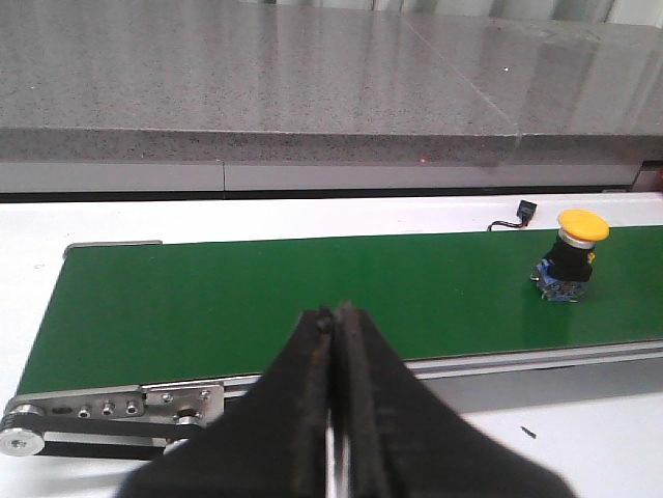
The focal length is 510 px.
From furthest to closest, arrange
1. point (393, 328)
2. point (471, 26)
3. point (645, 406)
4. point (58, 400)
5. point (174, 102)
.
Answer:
point (471, 26) > point (174, 102) > point (645, 406) > point (393, 328) > point (58, 400)

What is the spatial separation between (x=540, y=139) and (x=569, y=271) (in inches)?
11.48

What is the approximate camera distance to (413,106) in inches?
27.33

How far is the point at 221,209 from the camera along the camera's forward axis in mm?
619

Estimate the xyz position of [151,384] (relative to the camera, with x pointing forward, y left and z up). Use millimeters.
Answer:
(332, 117, -103)

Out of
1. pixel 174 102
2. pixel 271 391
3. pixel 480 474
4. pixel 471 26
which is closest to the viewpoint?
pixel 480 474

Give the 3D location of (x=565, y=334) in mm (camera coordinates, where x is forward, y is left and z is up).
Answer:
(400, -182, -85)

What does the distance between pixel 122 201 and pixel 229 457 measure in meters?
0.61

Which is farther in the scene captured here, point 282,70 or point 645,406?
point 282,70

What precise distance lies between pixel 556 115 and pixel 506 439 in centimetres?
47.9

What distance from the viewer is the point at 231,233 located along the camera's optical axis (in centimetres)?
58.1

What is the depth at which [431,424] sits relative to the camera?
0.07 m

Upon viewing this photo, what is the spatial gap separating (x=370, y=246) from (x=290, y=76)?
370 millimetres

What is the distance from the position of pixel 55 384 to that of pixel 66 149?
0.32 meters

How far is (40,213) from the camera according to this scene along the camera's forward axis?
0.58 metres

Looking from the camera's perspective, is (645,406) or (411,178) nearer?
(645,406)

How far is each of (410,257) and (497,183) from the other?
11.94 inches

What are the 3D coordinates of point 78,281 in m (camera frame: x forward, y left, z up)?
(0.404, 0.201, -0.044)

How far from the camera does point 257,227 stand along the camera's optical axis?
23.42 inches

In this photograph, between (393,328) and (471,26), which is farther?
(471,26)

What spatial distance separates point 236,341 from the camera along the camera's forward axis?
0.37 m

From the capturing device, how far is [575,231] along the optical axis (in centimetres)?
40.4

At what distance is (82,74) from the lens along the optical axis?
2.193ft
